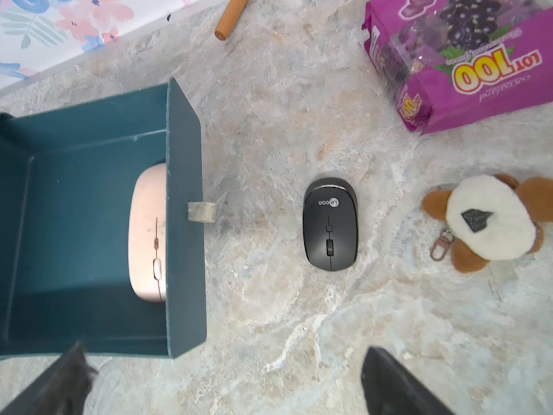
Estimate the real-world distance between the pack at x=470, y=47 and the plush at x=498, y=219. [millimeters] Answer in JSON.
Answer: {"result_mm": 160}
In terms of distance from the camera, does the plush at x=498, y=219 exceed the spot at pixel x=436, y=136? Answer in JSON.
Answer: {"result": false}
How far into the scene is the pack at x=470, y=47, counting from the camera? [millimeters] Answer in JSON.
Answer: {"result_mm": 332}
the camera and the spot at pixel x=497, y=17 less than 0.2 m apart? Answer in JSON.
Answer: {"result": false}
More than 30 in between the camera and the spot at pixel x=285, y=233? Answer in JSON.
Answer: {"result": false}
